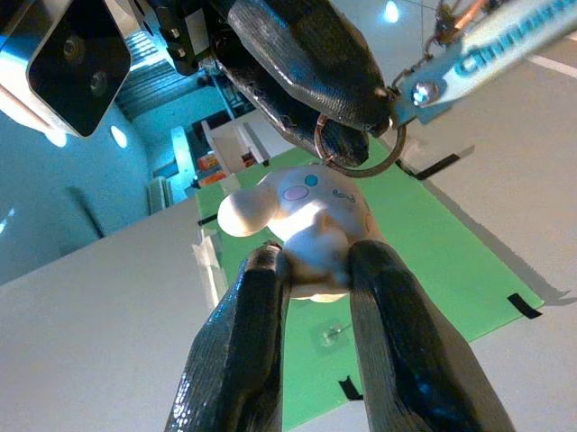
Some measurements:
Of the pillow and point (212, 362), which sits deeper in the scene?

No pillow visible

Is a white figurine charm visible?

Yes

